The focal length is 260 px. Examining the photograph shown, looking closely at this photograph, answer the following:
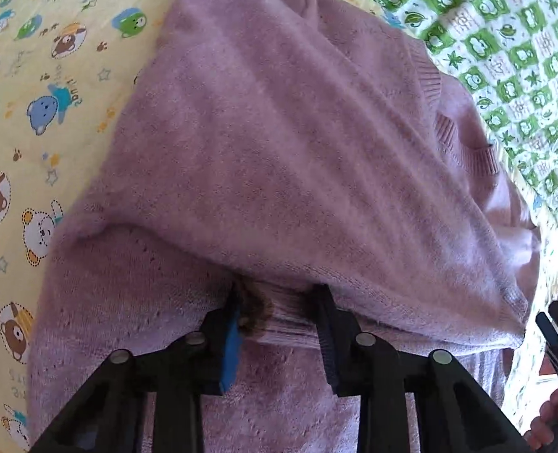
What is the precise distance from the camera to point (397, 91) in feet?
0.55

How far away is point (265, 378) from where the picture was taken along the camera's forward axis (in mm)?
117

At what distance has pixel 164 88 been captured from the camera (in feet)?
0.34

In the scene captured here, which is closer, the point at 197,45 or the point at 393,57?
the point at 197,45

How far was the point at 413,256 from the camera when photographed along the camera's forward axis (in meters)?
0.16

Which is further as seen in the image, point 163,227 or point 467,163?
point 467,163

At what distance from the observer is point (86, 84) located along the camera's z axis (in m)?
0.11

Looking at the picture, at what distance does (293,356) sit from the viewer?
127 mm

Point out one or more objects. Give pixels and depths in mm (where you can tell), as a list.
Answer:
- small mauve knit sweater [286,143]: 127 mm
- yellow bear-print quilt [13,118]

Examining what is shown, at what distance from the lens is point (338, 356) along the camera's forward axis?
2.93 inches

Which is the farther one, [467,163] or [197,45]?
[467,163]

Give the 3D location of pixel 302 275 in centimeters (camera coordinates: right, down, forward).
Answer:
(1.1, 2.3, 11.9)

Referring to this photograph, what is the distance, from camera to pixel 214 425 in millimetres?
98

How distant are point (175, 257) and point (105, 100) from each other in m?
0.10

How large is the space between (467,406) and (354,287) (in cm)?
8.5

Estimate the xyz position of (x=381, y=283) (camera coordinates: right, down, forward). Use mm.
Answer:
(58, 33, 138)

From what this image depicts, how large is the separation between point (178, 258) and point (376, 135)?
13.5 centimetres

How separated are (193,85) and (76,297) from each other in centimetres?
11.8
